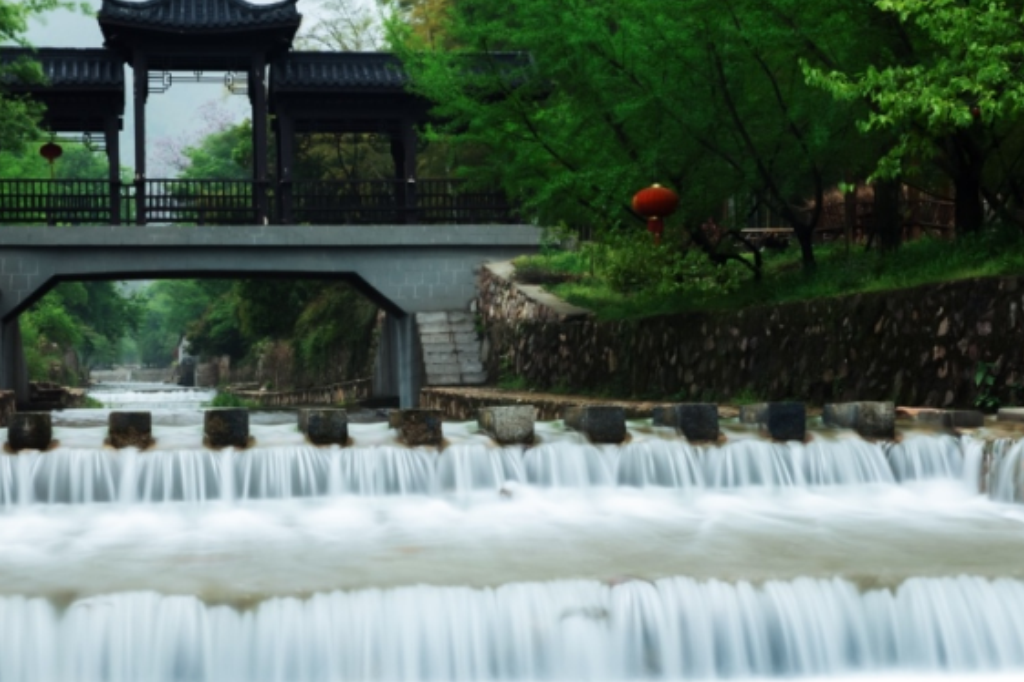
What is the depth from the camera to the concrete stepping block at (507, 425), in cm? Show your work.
Edge pixels: (478, 420), (535, 420)
Real span across the line of sight ≈ 38.2 cm
Apparent span = 535 - 478 = 57 px
Focal length ≈ 1460 px
Distance = focal length · real span / apparent span = 1460 · 38.2 / 57 = 978.5 cm
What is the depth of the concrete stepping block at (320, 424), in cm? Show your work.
Edge pixels: (298, 425), (347, 425)
Real span across the line of sight ≈ 34.4 cm
Apparent span = 347 - 298 = 49 px
Distance = focal length · real span / apparent span = 1460 · 34.4 / 49 = 1025.0 cm
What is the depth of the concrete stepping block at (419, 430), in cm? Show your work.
Edge pixels: (389, 424), (442, 424)
Real span across the line of sight ≈ 36.1 cm
Apparent span = 442 - 389 = 53 px
Distance = focal length · real span / apparent span = 1460 · 36.1 / 53 = 994.5 cm
